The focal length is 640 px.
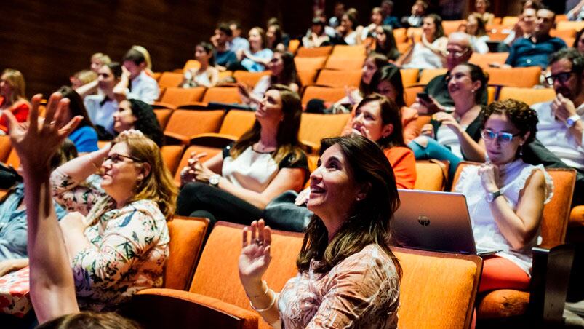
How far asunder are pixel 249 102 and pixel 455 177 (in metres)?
1.60

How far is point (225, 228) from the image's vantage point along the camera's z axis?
1.57 meters

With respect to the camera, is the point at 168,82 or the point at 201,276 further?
the point at 168,82

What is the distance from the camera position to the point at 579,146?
2.07 m

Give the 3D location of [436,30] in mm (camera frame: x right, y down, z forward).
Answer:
(957, -892, 4273)

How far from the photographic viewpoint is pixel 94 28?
4.99 m

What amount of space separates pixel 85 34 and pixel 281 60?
2.21 metres

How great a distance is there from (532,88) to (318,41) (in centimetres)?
334

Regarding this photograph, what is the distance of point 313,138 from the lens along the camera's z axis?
8.75 feet

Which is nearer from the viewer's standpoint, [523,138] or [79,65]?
[523,138]

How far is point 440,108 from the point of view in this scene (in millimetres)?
2518

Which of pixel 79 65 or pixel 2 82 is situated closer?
pixel 2 82

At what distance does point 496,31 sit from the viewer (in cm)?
514

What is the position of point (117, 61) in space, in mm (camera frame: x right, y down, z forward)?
(-1405, -828, 5176)

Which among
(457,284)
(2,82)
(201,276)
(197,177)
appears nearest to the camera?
(457,284)

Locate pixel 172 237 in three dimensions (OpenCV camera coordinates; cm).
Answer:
(-29, 18, 157)

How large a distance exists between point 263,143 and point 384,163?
1098 mm

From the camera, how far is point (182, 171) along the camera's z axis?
6.82 feet

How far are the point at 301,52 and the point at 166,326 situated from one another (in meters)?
4.53

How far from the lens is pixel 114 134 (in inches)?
120

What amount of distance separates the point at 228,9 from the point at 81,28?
6.12 feet

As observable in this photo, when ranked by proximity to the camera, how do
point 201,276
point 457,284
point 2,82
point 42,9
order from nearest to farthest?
1. point 457,284
2. point 201,276
3. point 2,82
4. point 42,9

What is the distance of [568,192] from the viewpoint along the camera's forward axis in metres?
1.66
